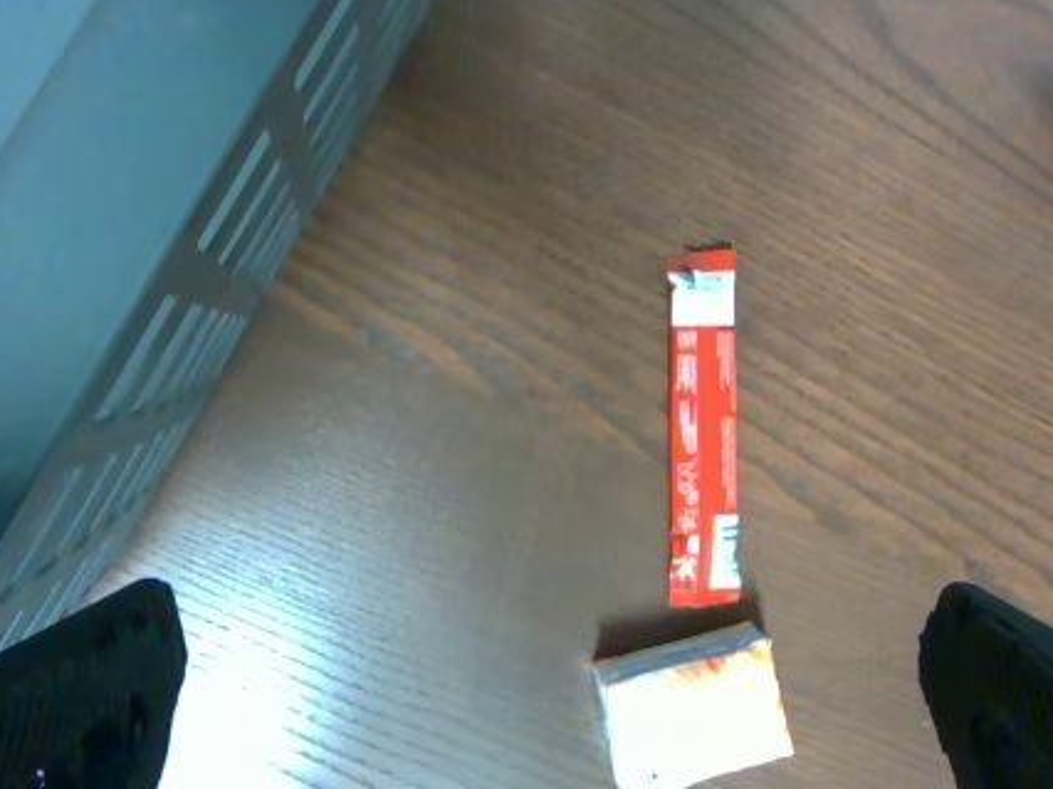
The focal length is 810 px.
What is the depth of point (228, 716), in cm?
32.2
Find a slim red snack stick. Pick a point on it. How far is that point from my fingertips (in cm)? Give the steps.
Where the fingertips would meet: at (536, 628), depth ≈ 9.5 cm
Slim red snack stick: at (705, 575), depth ≈ 35.1 cm
Ahead = object depth - fingertip depth = 35.1 - 9.5 = 25.6 cm
Right of the fingertips ≈ 7.1 cm
Down from the fingertips ≈ 6.7 cm
Straight-line distance = √(ahead² + right² + down²) = √(25.6² + 7.1² + 6.7²) = 27.4 cm
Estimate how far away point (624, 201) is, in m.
0.362
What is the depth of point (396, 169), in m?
0.345
